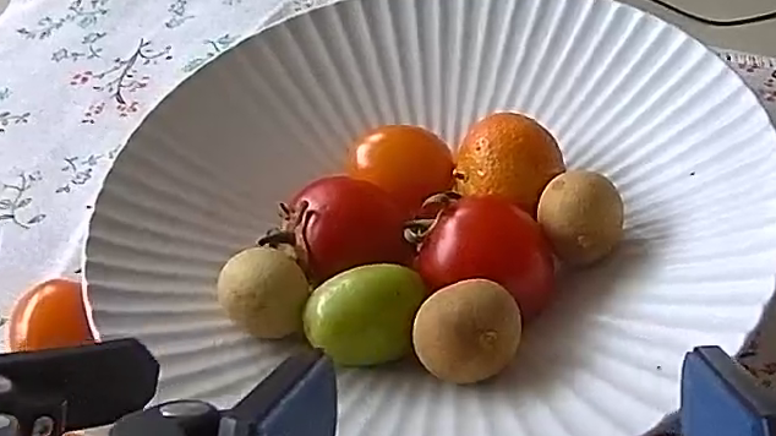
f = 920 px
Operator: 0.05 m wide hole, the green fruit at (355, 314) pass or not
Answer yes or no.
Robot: Yes
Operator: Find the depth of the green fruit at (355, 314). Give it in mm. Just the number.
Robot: 229
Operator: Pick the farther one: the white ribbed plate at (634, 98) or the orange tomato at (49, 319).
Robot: white ribbed plate
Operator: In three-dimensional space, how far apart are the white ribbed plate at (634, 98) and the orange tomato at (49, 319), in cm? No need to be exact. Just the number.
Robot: 20
